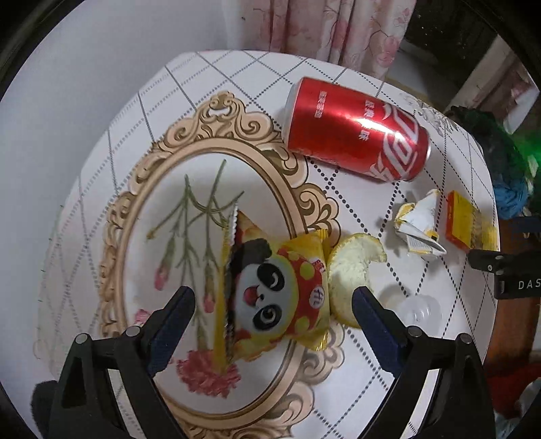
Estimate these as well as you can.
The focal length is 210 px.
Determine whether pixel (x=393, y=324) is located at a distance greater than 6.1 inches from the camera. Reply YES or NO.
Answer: NO
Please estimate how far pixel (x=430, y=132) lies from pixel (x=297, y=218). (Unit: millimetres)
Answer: 227
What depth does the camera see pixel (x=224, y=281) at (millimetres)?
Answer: 92
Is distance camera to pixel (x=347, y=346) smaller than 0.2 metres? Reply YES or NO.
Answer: YES
